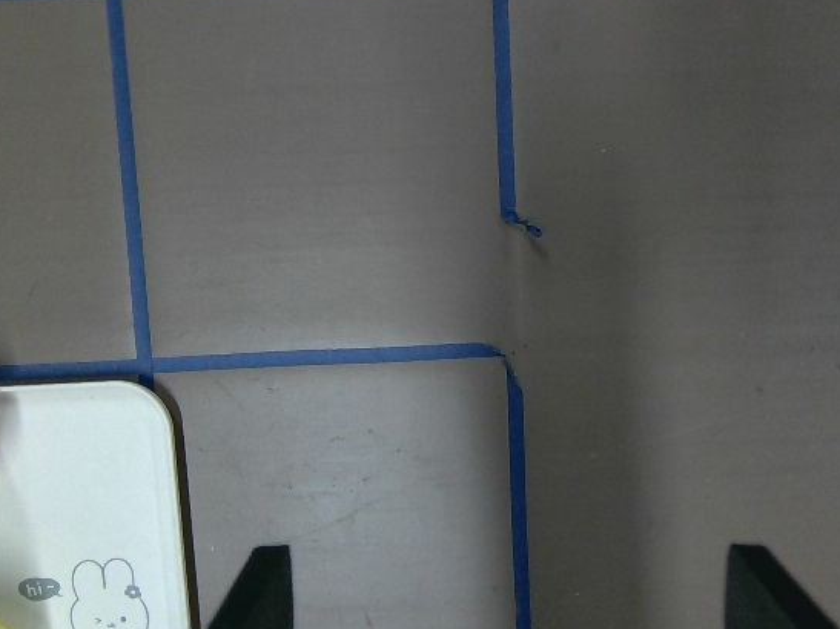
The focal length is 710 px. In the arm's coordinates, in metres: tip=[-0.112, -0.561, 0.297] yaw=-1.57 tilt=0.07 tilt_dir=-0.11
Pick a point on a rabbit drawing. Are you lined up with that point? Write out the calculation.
Rabbit drawing: pixel (109, 614)
Spot straight below the gripper: (479, 370)
Offset right in the image ≈ -0.250 m
Offset up in the image ≈ -0.161 m
Image right, in the arm's axes = (cos(yaw), sin(yaw)) = (cos(-1.57), sin(-1.57)) = (0.001, -1.000)
Image up, in the arm's axes = (-sin(yaw), cos(yaw)) = (1.000, 0.001)
Move = offset right * image right + offset up * image up = -0.250 * (0.001, -1.000) + (-0.161) * (1.000, 0.001) = (-0.161, 0.250) m
Goal = tip + move = (-0.112, -0.561) + (-0.161, 0.250) = (-0.273, -0.311) m
Distance to move = sqrt((-0.161)^2 + 0.250^2) = 0.297 m
Lined up (within 0.02 m)? 0.297 >= 0.02, so no
